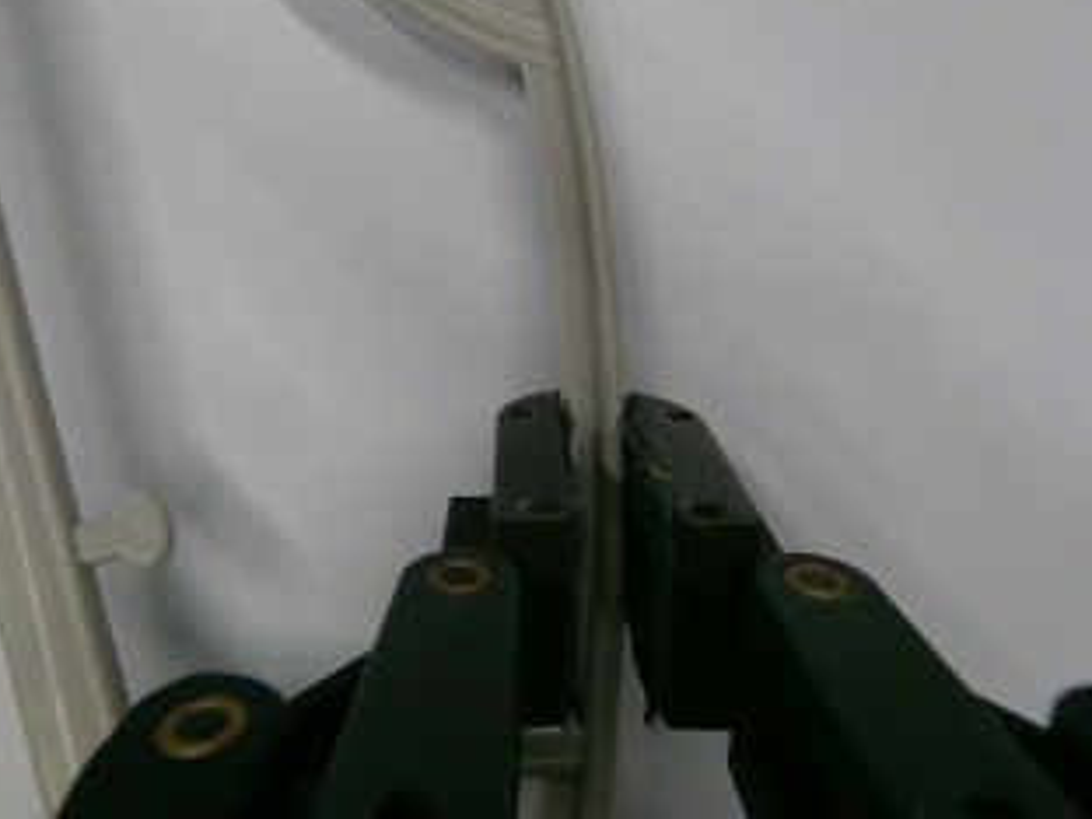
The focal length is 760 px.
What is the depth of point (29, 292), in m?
0.127
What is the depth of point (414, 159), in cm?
13.8
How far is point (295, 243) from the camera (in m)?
0.134
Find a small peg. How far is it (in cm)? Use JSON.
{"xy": [127, 533], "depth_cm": 8.7}
